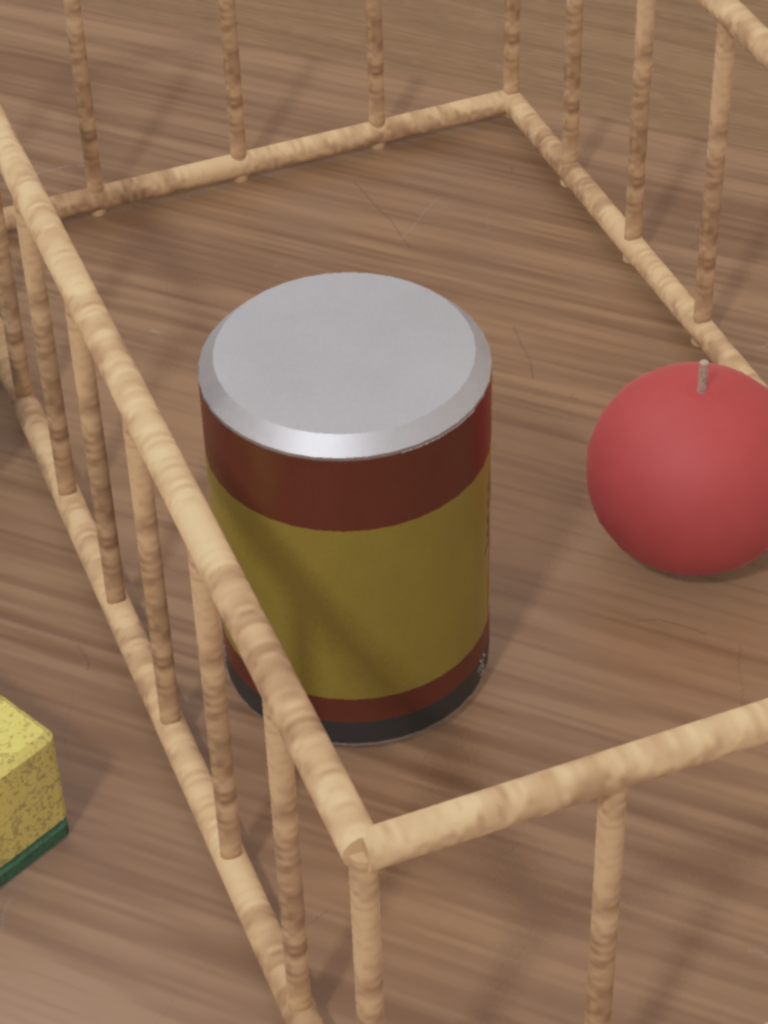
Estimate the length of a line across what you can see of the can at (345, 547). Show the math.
True size ~ 12.6 cm
Edge pixels: (345, 273), (345, 744)
Size in the image = 744 - 273 = 471 px
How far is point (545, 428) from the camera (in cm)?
72.5
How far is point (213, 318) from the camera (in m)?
0.772
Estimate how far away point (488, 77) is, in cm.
249.2
